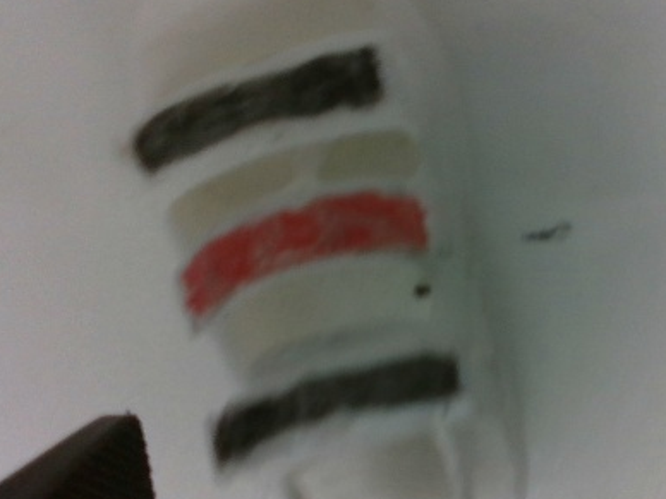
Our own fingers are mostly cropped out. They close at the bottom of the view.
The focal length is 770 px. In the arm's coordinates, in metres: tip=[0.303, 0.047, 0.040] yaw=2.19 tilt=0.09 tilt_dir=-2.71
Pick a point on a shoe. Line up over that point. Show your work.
Shoe: at (316, 285)
Where the gripper would land: (456, 430)
Error right in the picture ~ -0.025 m
Error up in the picture ~ 0.027 m
Picture right, in the arm's axes = (cos(yaw), sin(yaw)) = (cos(2.19), sin(2.19)) = (-0.580, 0.814)
Picture up, in the arm's axes = (-sin(yaw), cos(yaw)) = (-0.814, -0.580)
Move = error right * picture right + error up * picture up = -0.025 * (-0.580, 0.814) + 0.027 * (-0.814, -0.580) = (-0.007, -0.036) m
Goal = tip + move = (0.303, 0.047) + (-0.007, -0.036) = (0.296, 0.011) m
Length of the move = sqrt((-0.007)**2 + (-0.036)**2) = 0.037 m
Already lined up (within 0.02 m)? 0.037 >= 0.02, so no
